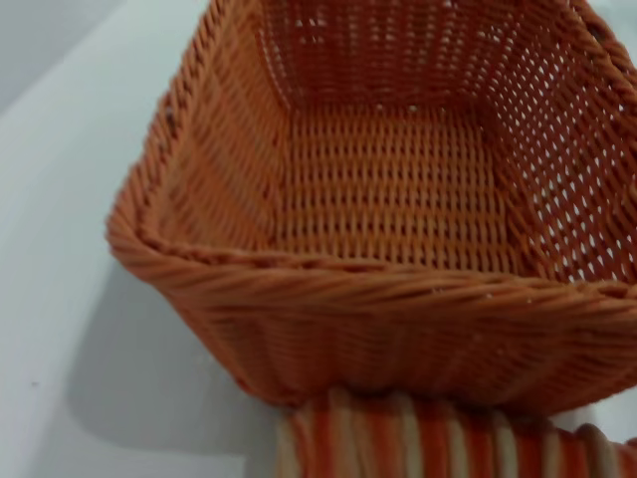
From the camera, how far is point [526, 230]?
about 300mm
Please report the distance between the lens and point [561, 127].
about 298mm
i need the depth for point [223, 88]
about 285mm
Camera-to-point [129, 416] range?
about 238mm
What depth does the camera see point [279, 79] at?
about 373mm
Estimate the distance from the camera to point [473, 353].
about 180mm
What's the depth of point [397, 202] in this frame?
about 324mm
